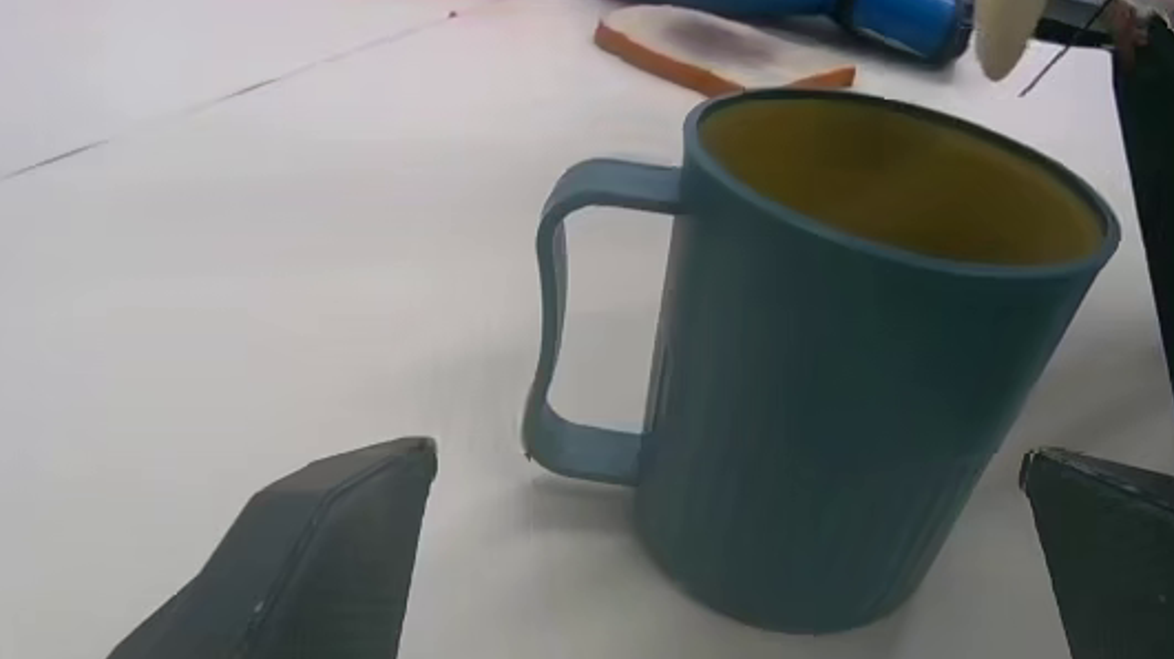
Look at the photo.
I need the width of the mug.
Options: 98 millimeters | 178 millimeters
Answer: 98 millimeters
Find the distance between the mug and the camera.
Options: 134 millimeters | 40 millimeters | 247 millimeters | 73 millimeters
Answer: 134 millimeters
